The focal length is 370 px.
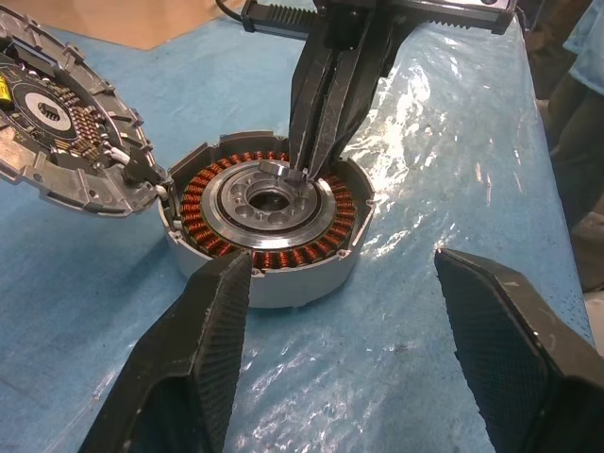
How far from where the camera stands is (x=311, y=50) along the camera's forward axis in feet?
0.485

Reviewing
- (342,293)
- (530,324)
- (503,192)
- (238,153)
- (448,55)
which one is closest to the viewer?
(530,324)

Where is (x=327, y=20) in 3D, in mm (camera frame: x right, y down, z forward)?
(10, -84, 148)

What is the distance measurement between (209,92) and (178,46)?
10.0 centimetres

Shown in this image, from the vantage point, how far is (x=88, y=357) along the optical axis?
0.134 meters

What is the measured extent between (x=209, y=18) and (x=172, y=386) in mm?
450

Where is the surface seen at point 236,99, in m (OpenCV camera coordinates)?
(-0.050, -0.100, 0.285)

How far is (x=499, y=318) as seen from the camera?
72 mm

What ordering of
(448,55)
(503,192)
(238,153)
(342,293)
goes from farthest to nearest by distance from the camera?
(448,55) → (503,192) → (238,153) → (342,293)

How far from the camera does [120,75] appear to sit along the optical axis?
29.4 cm

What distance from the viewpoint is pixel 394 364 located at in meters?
0.141

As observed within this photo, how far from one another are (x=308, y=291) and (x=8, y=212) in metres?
0.154

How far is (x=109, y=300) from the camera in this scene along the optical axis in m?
0.151

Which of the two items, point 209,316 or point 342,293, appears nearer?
point 209,316

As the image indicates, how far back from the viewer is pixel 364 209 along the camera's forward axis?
16.3 cm

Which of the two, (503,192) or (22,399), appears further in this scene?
(503,192)

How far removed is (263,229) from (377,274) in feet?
0.194

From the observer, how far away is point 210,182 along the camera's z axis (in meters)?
0.168

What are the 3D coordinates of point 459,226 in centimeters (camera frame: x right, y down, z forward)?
(8.6, -0.1, 20.2)

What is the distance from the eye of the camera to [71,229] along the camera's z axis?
17.5 centimetres

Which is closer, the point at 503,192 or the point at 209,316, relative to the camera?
the point at 209,316

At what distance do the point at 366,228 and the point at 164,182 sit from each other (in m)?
0.087

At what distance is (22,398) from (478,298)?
14.5 cm
